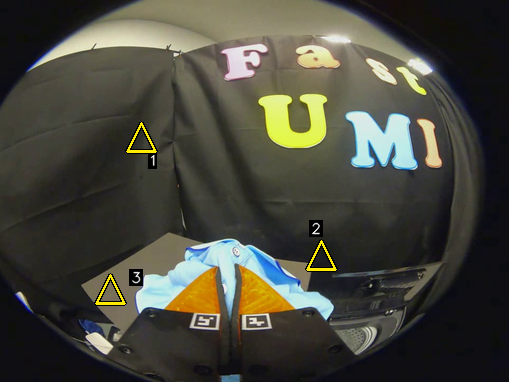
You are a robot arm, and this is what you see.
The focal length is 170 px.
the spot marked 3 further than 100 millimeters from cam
yes
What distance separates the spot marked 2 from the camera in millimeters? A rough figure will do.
829
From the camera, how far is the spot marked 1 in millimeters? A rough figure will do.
636
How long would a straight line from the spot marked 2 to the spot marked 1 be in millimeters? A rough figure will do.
1125
